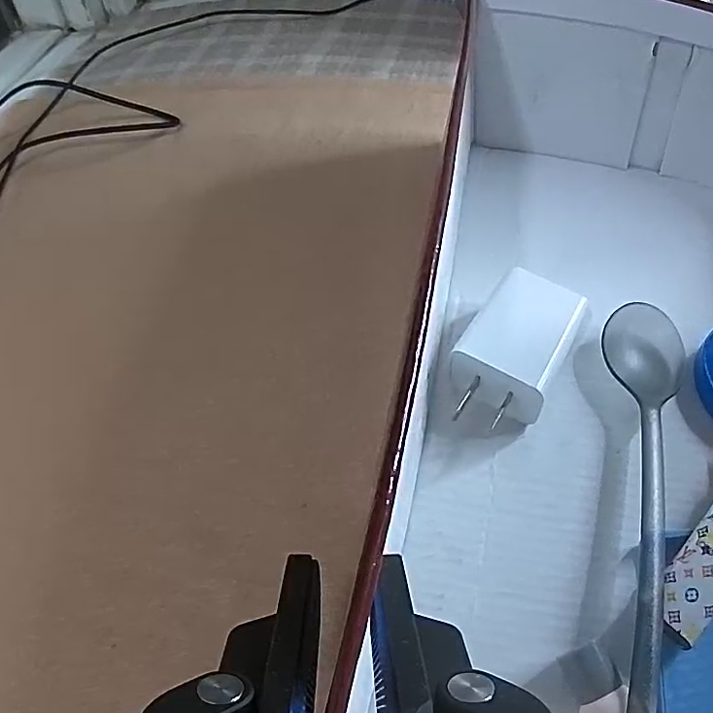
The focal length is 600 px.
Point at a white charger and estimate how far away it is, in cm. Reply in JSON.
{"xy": [514, 345], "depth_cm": 19.3}
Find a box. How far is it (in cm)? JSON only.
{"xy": [697, 160], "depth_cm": 24.8}
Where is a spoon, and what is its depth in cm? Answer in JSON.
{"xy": [644, 349], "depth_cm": 20.4}
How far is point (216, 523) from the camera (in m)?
0.20
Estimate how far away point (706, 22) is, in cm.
18.0
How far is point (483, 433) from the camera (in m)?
0.20
